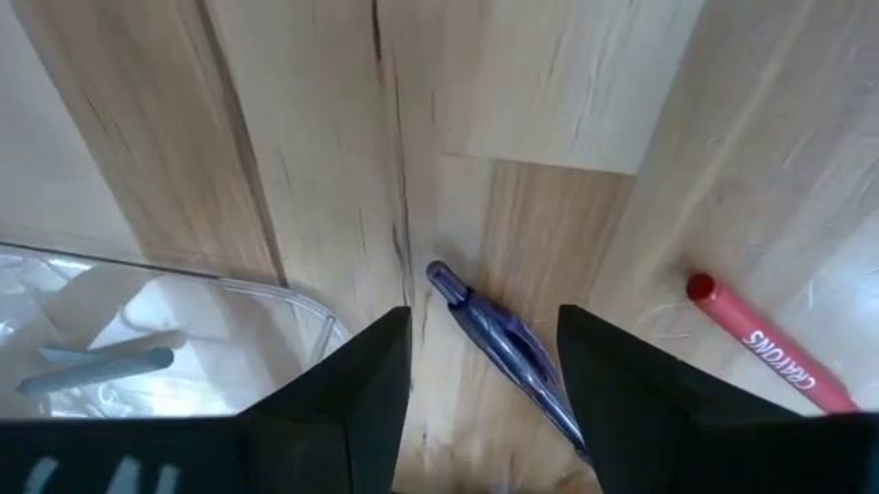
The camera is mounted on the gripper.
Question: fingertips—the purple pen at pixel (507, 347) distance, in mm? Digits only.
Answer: 24

